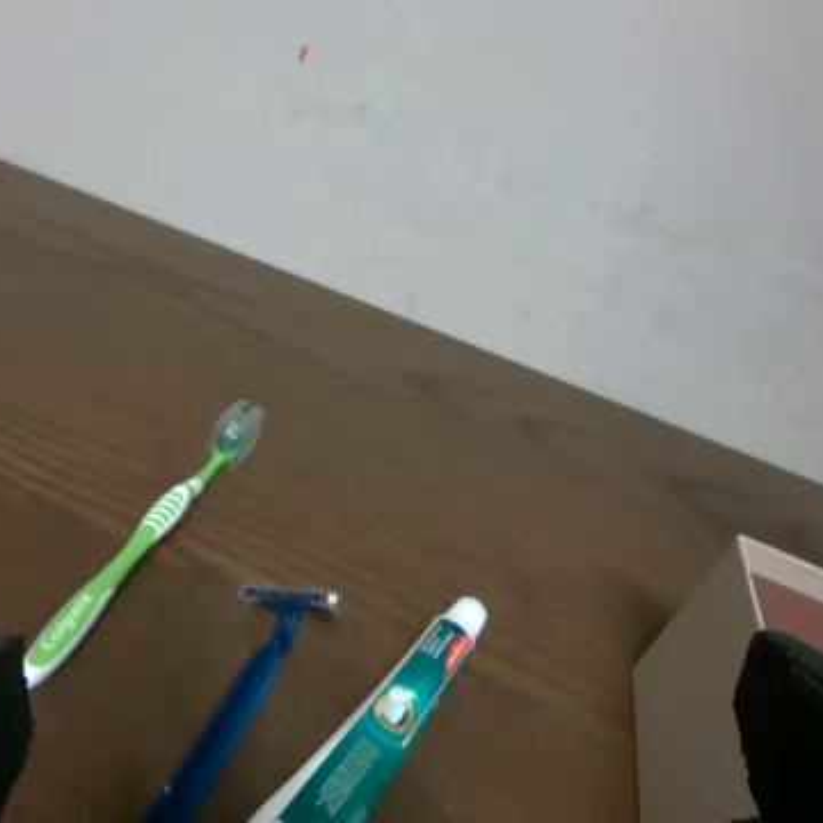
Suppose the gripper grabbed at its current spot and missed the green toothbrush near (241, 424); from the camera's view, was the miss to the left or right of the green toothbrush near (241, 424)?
right

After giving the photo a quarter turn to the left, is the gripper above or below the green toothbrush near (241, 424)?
above

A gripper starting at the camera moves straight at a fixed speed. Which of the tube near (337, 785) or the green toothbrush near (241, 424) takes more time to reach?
the green toothbrush

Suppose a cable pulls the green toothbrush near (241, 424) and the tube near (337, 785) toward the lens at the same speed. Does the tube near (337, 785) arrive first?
yes

